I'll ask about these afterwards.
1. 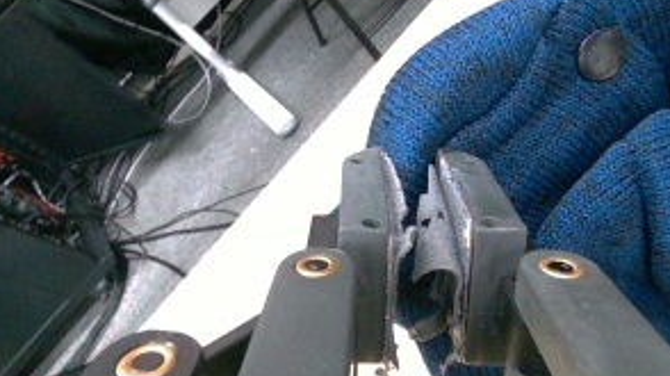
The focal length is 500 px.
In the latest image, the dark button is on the right.
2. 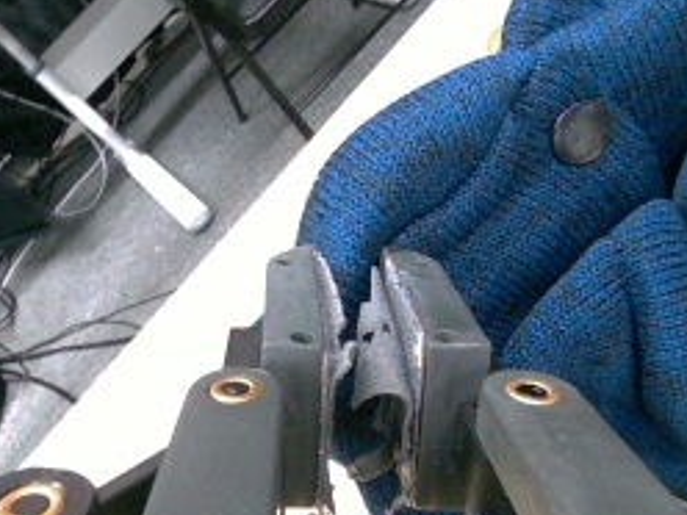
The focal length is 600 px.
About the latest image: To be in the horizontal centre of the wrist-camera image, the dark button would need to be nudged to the left.
